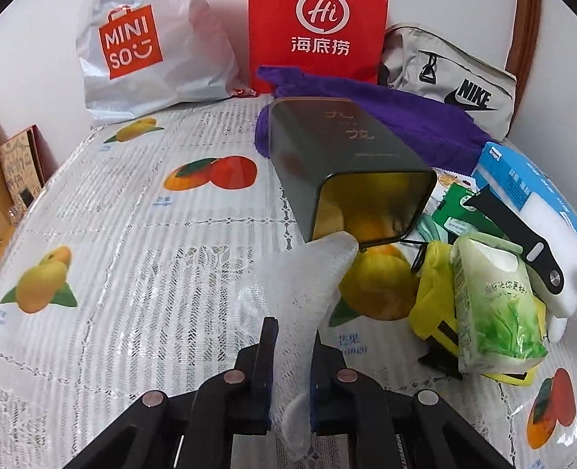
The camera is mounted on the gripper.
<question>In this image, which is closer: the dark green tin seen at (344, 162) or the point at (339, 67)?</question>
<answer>The dark green tin seen at (344, 162).</answer>
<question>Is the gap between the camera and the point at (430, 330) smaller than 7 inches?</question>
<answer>Yes.</answer>
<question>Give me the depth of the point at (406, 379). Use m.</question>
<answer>0.110 meters.</answer>
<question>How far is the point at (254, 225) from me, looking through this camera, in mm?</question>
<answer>180 millimeters.</answer>
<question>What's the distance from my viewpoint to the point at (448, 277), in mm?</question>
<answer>121 millimeters.</answer>
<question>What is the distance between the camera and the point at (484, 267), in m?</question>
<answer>0.108 meters.</answer>
